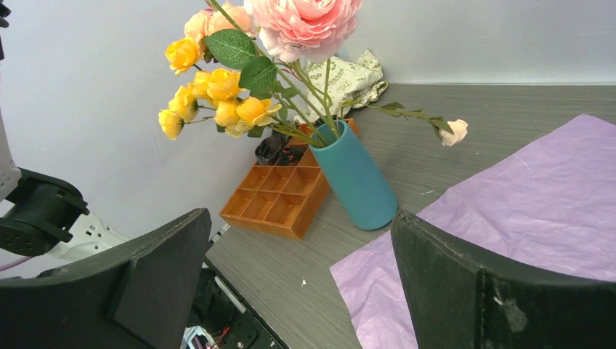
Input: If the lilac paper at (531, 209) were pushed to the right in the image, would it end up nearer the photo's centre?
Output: no
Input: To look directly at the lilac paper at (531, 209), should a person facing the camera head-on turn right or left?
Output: left
